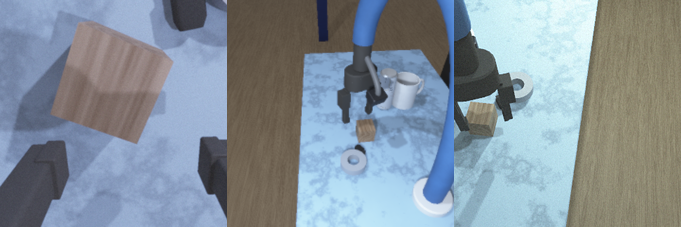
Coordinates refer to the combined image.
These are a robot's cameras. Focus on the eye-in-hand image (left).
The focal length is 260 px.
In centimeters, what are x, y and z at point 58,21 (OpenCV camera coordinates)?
(-3.3, -5.6, 16.2)

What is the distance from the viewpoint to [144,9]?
0.156m

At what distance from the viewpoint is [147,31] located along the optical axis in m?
0.160

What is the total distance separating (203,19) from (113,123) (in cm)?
7.9

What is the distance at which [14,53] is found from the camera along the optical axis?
17.1cm

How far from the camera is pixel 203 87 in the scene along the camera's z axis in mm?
170

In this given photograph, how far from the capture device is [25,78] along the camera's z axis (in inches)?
6.93

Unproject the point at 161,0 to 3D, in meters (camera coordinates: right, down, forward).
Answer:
(0.029, -0.068, 0.153)

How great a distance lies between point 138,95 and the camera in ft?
0.415

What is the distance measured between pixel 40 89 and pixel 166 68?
9.4 centimetres

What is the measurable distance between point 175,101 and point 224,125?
41 mm

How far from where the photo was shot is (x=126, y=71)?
0.123 meters

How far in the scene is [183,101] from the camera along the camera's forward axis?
0.175 m
